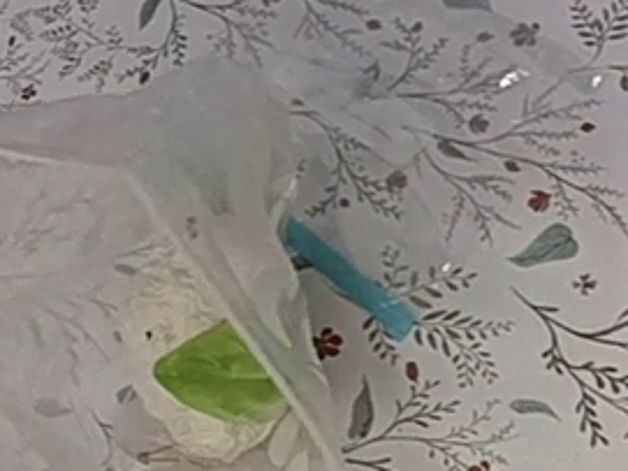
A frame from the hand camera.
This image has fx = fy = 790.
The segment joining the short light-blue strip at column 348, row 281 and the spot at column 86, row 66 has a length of 26.7 centimeters.
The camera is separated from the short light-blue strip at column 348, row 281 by 41.1 centimeters.
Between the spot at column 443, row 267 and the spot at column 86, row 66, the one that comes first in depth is the spot at column 443, row 267.
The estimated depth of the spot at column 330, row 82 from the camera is 45.7 centimeters.
